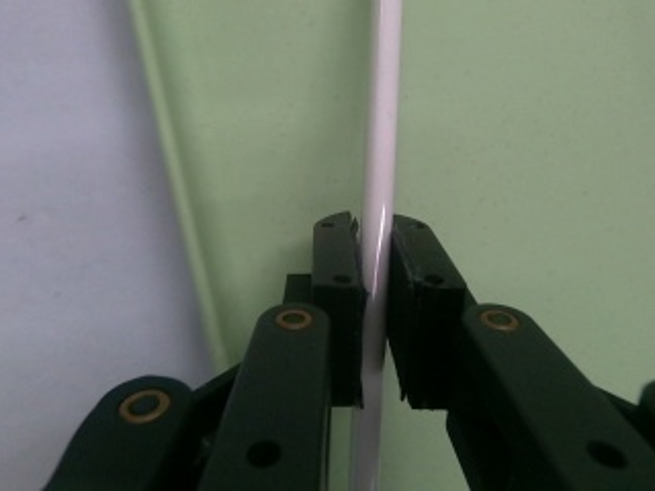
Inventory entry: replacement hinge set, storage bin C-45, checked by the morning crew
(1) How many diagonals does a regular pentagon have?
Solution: A regular pentagon has five diagonals.
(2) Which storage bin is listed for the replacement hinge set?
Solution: C-45
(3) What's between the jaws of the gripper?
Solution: A thin, glossy, pale pinkish-white rod
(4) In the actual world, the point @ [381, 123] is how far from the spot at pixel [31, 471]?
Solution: 0.105 metres.
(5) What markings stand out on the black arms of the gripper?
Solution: Brass-coloured rings and dark round holes
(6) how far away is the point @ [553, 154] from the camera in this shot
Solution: 0.133 metres.
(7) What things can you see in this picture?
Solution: A black gripper, a thin pale rod, and green and pale surfaces
